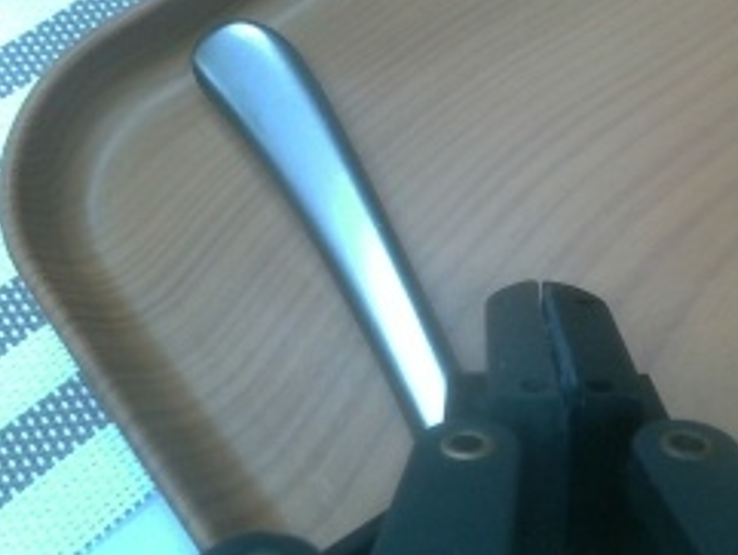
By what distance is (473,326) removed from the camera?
113mm

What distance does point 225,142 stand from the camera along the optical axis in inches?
5.18

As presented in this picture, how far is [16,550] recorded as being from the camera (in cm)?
11.7

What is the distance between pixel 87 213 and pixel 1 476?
0.047 meters

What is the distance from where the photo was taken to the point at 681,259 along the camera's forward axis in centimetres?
11.3

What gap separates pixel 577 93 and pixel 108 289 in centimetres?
9.3

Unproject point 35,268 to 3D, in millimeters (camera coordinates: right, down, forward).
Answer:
(-53, -1, 117)

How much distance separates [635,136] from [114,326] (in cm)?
9.9

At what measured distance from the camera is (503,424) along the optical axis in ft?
0.244

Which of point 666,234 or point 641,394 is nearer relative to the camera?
point 641,394

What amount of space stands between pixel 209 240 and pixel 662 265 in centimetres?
8.2

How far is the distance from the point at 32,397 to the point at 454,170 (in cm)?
8.5

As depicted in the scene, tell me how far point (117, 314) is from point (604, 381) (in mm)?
85

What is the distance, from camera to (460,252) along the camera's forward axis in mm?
119

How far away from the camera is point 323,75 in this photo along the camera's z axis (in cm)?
13.3

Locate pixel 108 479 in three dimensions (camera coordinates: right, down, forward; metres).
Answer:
(-0.043, 0.034, 0.119)

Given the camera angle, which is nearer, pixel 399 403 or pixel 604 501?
pixel 604 501

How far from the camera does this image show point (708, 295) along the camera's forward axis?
110mm

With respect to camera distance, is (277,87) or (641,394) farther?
(277,87)

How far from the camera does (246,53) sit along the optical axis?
13.3cm

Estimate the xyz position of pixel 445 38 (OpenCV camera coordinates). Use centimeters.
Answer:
(1.6, -4.7, 13.2)
